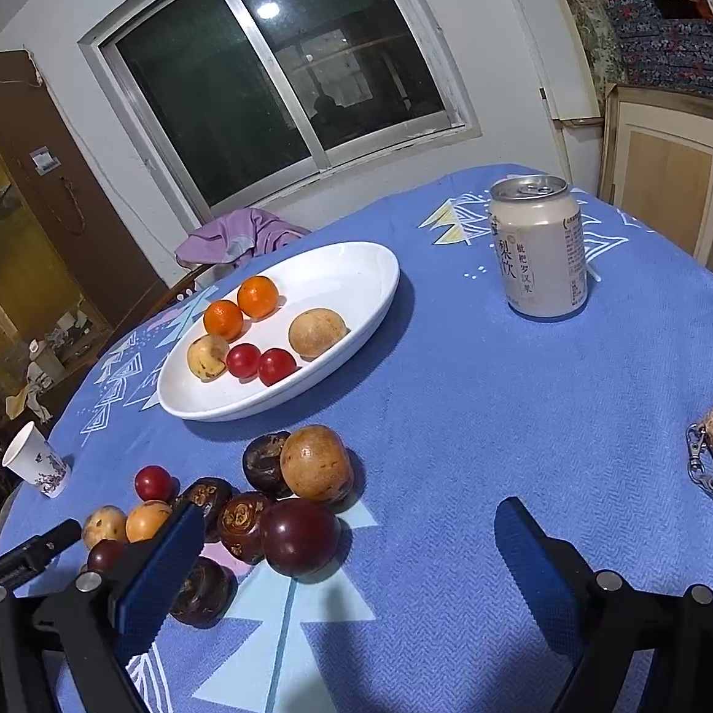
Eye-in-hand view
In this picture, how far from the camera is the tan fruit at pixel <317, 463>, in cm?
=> It's about 18.5 centimeters away.
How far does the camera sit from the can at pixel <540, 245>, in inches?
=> Looks like 7.8 inches.
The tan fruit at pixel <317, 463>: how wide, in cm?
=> 3.5 centimeters
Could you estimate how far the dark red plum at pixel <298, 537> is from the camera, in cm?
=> The camera is 16.4 centimeters from the dark red plum at pixel <298, 537>.
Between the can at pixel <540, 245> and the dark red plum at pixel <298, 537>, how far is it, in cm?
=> ~21.3 centimeters
